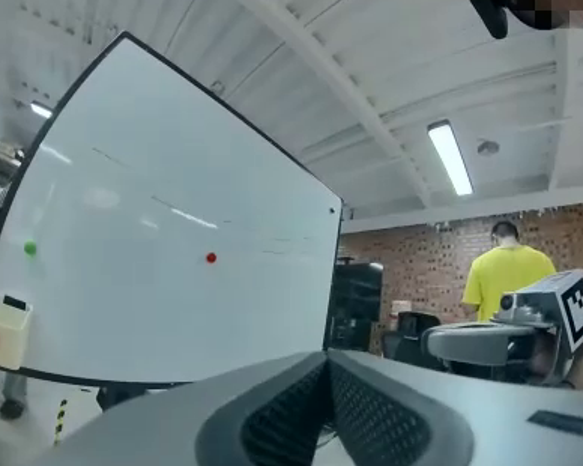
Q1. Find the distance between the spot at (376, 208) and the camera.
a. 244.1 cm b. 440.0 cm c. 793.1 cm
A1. b

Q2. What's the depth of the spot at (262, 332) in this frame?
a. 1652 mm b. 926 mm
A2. b

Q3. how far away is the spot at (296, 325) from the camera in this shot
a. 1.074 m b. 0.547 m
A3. a

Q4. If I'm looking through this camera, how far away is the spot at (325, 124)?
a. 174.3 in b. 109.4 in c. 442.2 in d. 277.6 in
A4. b

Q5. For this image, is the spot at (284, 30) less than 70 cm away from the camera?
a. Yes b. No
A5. b

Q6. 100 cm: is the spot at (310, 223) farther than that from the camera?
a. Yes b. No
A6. a

